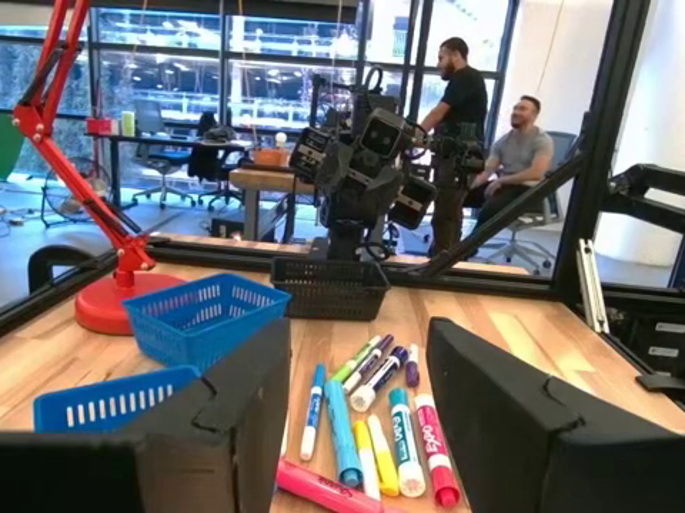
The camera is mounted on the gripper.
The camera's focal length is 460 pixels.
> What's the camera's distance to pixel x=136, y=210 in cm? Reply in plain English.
Close to 384.1 cm.
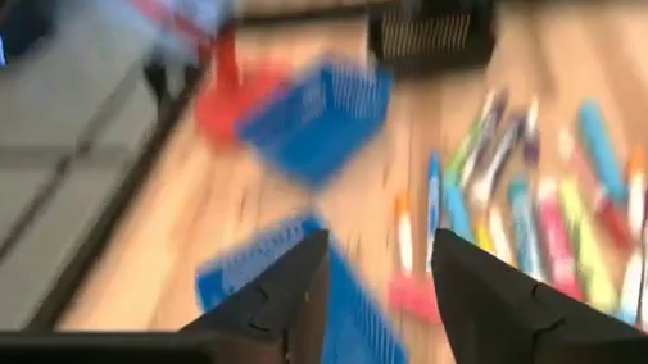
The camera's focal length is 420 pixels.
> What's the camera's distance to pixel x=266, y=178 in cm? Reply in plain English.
Close to 46.9 cm.
